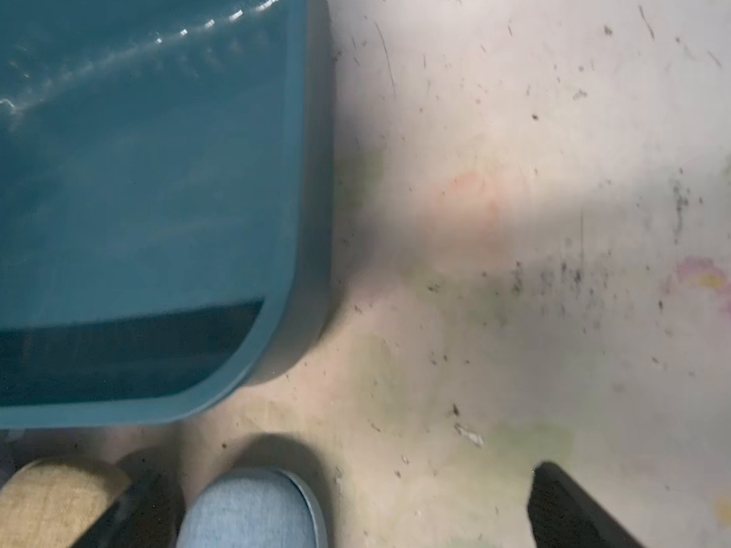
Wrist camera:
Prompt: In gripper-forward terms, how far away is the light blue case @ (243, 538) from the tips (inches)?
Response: About 1.4 in

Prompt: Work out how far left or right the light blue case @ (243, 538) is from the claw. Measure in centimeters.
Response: 3.6 cm to the left

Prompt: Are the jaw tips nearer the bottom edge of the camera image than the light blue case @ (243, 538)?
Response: No

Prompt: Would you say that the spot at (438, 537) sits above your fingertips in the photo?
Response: No

